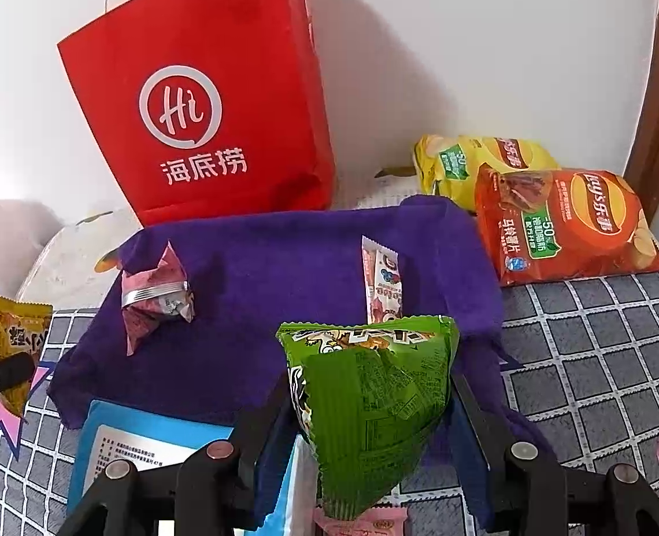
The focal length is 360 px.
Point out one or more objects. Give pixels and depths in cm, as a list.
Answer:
- green snack packet [370, 400]: 8.6 cm
- blue tissue pack [134, 447]: 16.5 cm
- slim pink snack bar [378, 279]: 25.3 cm
- red paper bag [203, 111]: 27.8 cm
- crumpled pink packet [158, 296]: 27.5 cm

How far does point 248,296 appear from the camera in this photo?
309mm

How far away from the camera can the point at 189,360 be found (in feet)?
0.888

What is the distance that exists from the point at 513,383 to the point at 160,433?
0.229 meters

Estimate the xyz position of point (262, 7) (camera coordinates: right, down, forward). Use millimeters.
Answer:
(-57, -196, 214)

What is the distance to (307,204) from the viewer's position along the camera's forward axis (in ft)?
1.159

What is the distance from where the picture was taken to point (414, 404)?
0.090 metres

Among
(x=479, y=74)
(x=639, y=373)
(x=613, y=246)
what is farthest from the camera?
(x=479, y=74)

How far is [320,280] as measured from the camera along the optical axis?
0.306 m

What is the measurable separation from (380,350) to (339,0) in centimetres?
38.1

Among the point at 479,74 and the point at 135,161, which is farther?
the point at 479,74

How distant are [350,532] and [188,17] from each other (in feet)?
1.196

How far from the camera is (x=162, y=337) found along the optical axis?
0.290 meters

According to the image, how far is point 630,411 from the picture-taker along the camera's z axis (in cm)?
17.1

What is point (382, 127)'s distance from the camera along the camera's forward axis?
0.414 metres

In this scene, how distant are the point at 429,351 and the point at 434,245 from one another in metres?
0.207

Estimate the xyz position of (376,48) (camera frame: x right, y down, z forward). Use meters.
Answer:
(0.045, -0.249, 0.346)

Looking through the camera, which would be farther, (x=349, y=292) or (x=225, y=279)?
(x=225, y=279)
